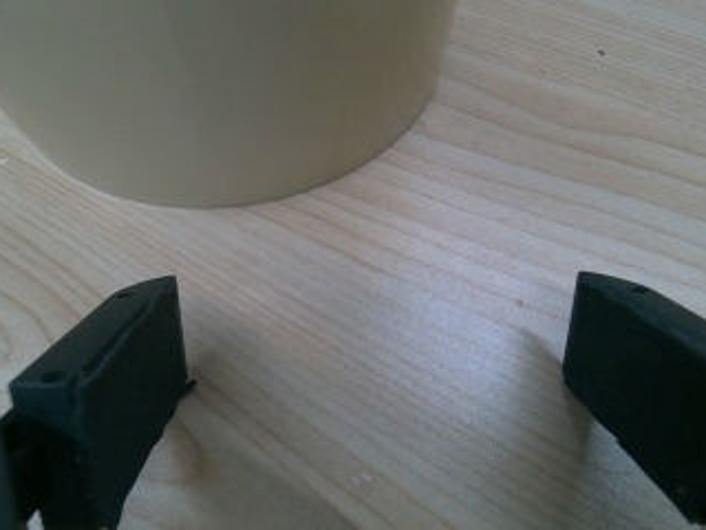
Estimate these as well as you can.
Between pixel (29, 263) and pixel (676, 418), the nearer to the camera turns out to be pixel (676, 418).
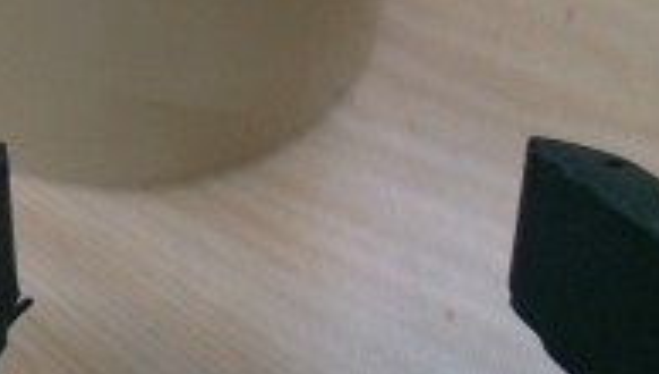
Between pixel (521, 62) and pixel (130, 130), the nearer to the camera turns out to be pixel (130, 130).
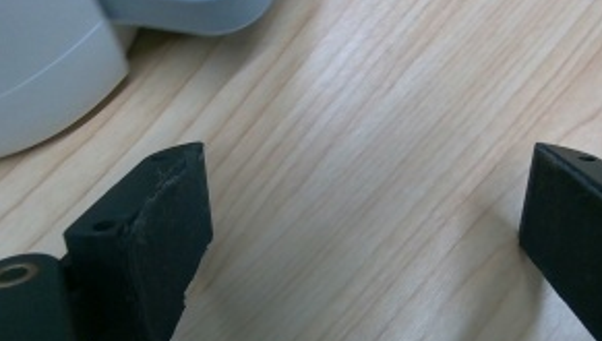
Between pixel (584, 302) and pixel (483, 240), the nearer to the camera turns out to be pixel (584, 302).
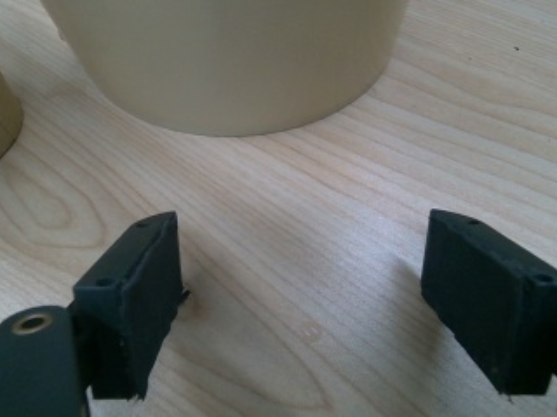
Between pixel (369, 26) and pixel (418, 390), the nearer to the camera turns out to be pixel (418, 390).
